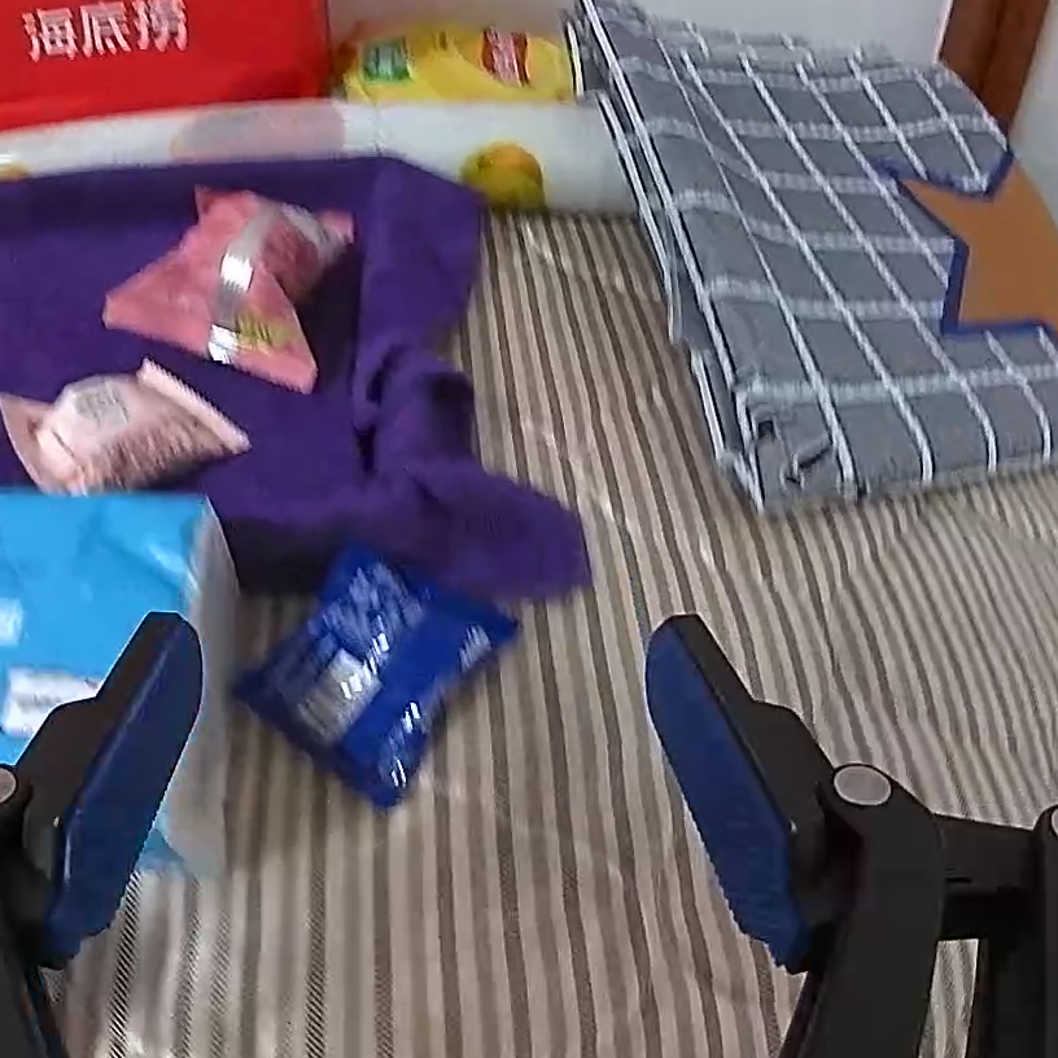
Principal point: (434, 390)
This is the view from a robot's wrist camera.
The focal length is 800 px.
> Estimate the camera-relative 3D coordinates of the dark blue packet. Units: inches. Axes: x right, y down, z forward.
(-0.5, 2.5, 7.9)
